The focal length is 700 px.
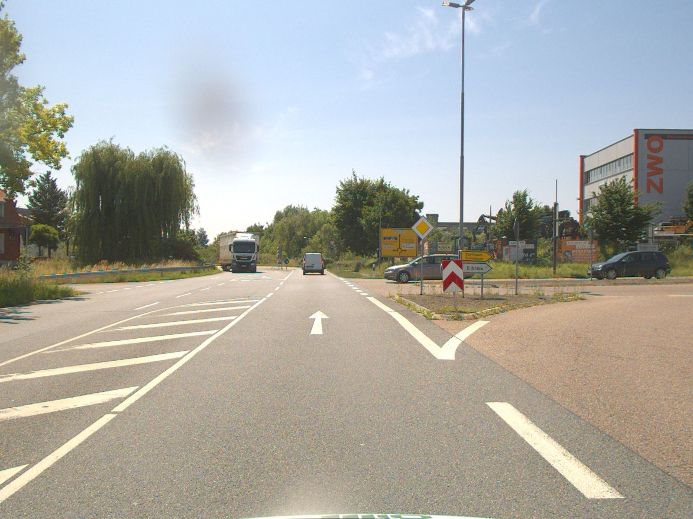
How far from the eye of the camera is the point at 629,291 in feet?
93.2

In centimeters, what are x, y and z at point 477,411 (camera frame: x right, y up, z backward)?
(132, -147, -707)

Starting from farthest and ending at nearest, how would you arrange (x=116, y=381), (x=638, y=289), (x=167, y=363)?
(x=638, y=289), (x=167, y=363), (x=116, y=381)

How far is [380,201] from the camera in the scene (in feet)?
232

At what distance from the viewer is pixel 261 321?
1641cm

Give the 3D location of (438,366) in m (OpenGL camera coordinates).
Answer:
(1.29, -1.43, -9.79)

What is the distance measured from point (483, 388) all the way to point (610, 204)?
4834 centimetres

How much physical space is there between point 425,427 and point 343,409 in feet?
3.53

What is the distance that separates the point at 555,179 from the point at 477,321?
141 feet

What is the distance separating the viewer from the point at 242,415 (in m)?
6.83

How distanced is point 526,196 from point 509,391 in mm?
47250

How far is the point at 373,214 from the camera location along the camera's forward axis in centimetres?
7088

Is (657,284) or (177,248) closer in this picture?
(657,284)

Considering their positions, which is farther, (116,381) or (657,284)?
(657,284)

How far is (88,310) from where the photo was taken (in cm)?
2044

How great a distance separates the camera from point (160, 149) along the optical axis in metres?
77.3

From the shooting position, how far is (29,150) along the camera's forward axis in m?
27.3

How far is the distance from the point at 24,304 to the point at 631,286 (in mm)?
24489

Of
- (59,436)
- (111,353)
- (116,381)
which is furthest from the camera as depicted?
(111,353)

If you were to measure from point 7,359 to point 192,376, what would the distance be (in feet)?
11.6

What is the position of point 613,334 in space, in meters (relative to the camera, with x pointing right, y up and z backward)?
(5.28, -1.41, -13.87)

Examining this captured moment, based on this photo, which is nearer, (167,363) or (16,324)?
(167,363)

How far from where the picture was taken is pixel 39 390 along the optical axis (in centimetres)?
819
